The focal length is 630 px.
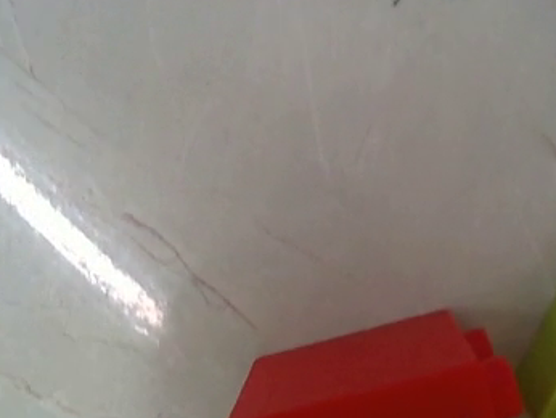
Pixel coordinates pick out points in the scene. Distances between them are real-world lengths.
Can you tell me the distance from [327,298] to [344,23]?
1.93 inches

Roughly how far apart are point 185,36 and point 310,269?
1.85 inches

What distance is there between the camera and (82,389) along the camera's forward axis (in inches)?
4.88

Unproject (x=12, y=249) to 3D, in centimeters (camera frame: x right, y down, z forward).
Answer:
(-5.0, 0.8, 12.3)

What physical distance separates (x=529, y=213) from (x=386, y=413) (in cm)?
4.9

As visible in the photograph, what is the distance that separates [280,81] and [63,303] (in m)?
0.058

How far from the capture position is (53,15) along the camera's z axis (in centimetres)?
11.8

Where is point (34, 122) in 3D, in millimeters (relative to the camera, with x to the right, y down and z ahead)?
(-44, -15, 120)

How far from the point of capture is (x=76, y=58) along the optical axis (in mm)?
118

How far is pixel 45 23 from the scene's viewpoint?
11.8cm

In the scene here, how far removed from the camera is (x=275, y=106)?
11.5 cm

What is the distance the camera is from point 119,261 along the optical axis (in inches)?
4.75

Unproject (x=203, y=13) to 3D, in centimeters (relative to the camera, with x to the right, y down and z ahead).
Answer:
(-1.3, -3.4, 11.5)

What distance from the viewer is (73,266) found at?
0.122m

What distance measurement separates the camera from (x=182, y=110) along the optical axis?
0.117 m

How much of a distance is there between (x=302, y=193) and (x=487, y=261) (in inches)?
1.42

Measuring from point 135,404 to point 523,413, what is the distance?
75 millimetres

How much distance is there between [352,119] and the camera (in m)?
0.114
